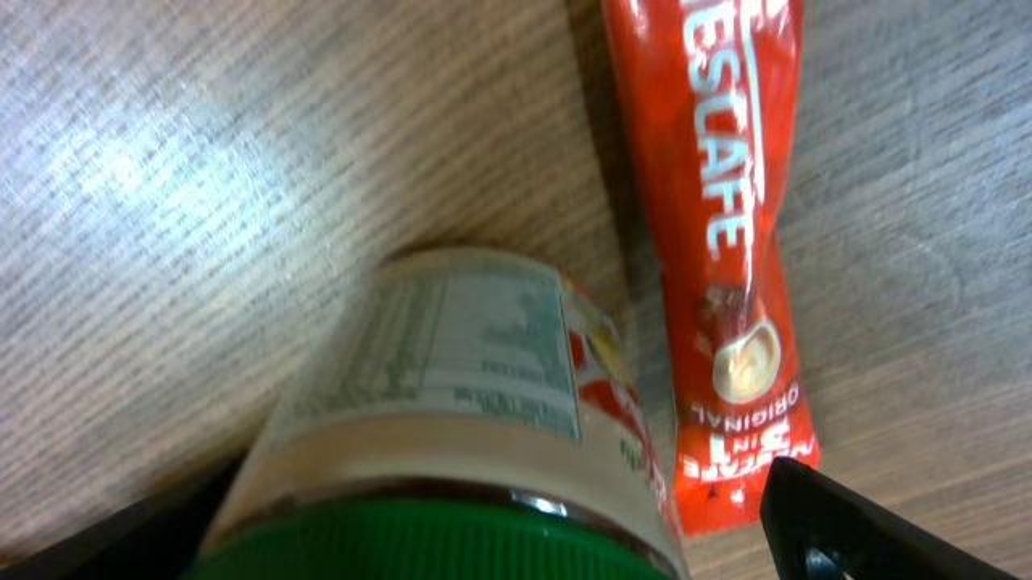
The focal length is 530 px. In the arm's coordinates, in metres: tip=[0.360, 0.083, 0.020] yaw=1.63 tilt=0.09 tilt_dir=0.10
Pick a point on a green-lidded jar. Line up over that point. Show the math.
Green-lidded jar: pixel (453, 461)
Spot straight below the gripper: (511, 366)
Error right in the picture: about -0.006 m
Error up in the picture: about 0.030 m, after correcting for the viewing angle (in raw pixels, the point is below the landing spot)
Picture right, in the arm's axes = (cos(yaw), sin(yaw)) = (cos(1.63), sin(1.63)) = (-0.059, 0.998)
Picture up, in the arm's axes = (-sin(yaw), cos(yaw)) = (-0.998, -0.059)
Move = error right * picture right + error up * picture up = -0.006 * (-0.059, 0.998) + 0.030 * (-0.998, -0.059) = (-0.030, -0.008) m
Target = tip + move = (0.360, 0.083) + (-0.030, -0.008) = (0.330, 0.075) m
Distance to move = sqrt((-0.030)^2 + (-0.008)^2) = 0.031 m
Lined up already (within 0.02 m)? 0.031 >= 0.02, so no
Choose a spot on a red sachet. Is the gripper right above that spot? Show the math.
Red sachet: pixel (707, 53)
Spot straight below the gripper: (511, 366)
Error right in the picture: about 0.029 m
Error up in the picture: about 0.069 m
Picture right, in the arm's axes = (cos(yaw), sin(yaw)) = (cos(1.63), sin(1.63)) = (-0.059, 0.998)
Picture up, in the arm's axes = (-sin(yaw), cos(yaw)) = (-0.998, -0.059)
Move = error right * picture right + error up * picture up = 0.029 * (-0.059, 0.998) + 0.069 * (-0.998, -0.059) = (-0.071, 0.025) m
Target = tip + move = (0.360, 0.083) + (-0.071, 0.025) = (0.289, 0.108) m
Distance to move = sqrt((-0.071)^2 + 0.025^2) = 0.075 m
Lined up (within 0.02 m)? 0.075 >= 0.02, so no
